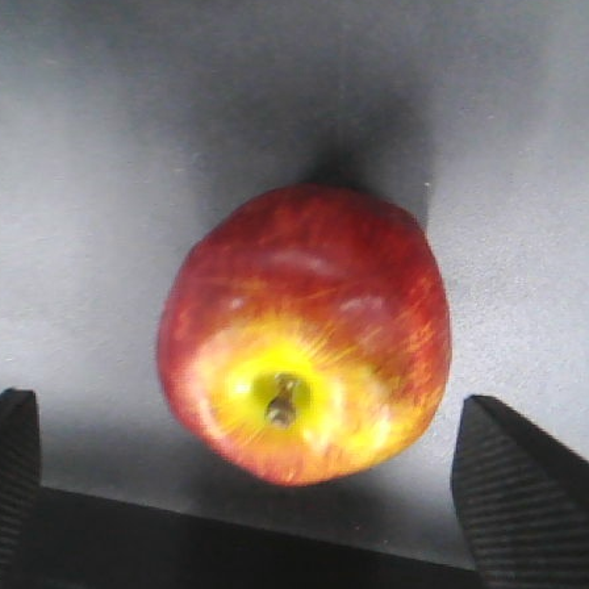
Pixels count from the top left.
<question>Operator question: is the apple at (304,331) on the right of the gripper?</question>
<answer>Yes.</answer>
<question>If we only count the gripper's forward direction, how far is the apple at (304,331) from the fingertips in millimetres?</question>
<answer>22 millimeters.</answer>
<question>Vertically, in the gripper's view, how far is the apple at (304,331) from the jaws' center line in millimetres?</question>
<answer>Up 12 millimeters.</answer>
